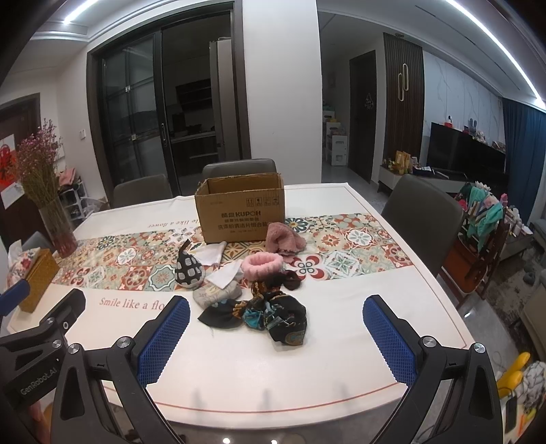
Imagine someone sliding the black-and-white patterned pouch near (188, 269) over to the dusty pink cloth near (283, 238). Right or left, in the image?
Right.

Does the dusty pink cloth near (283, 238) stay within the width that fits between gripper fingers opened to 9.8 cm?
Yes.

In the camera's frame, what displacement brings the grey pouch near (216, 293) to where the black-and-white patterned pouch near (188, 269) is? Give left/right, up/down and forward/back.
7.2 cm left, then 4.3 cm up, then 2.9 cm forward.

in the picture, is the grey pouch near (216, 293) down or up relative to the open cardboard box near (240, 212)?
Down.

